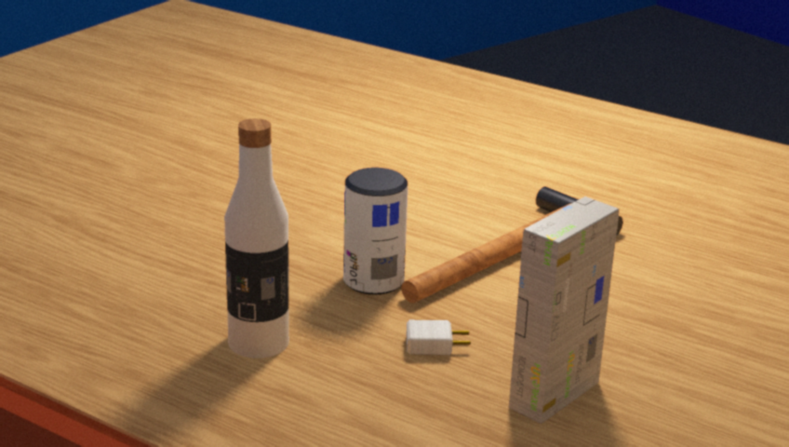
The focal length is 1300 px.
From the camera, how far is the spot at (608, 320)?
roughly 4.4 feet

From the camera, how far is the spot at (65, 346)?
roughly 4.2 feet

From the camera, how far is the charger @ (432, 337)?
roughly 4.2 feet

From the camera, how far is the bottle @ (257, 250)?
roughly 4.0 feet

